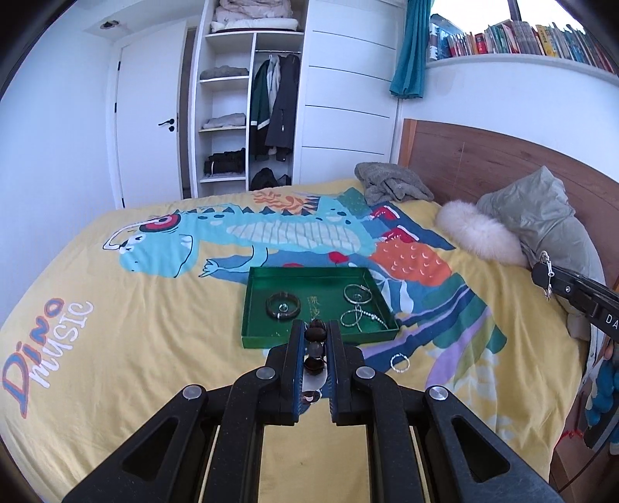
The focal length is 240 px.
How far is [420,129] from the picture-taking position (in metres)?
1.189

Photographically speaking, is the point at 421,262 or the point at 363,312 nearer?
the point at 363,312

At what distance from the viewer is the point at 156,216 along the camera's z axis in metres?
0.921

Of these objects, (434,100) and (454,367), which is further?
(434,100)

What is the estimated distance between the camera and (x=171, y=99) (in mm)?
1336

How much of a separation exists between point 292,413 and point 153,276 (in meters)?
0.641

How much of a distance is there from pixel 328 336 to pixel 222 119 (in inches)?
75.13

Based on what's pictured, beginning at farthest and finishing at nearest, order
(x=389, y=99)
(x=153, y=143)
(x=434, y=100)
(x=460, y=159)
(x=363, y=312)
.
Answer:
(x=153, y=143) > (x=389, y=99) > (x=434, y=100) > (x=460, y=159) > (x=363, y=312)

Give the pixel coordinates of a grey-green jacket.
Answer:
(542, 213)

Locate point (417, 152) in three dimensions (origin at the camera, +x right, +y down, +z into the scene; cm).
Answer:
(63.3, -68.6, 126.0)

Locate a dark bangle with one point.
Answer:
(283,306)

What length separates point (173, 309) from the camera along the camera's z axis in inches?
18.03

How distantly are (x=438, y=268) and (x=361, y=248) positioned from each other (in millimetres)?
244

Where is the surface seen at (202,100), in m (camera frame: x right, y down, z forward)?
(-0.820, -1.199, 1.297)

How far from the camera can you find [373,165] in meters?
1.055

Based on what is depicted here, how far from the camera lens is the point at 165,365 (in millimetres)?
344

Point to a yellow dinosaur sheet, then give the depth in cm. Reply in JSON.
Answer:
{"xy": [135, 348], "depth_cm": 35.5}

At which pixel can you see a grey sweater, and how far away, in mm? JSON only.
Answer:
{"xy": [391, 182], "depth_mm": 928}

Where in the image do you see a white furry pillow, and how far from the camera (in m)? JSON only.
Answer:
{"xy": [480, 232], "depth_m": 0.554}

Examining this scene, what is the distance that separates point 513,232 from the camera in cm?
48.1

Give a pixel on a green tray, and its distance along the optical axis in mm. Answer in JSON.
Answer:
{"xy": [248, 306], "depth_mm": 484}

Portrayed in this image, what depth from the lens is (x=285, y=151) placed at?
1.692m

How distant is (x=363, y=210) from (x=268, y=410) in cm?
99.6
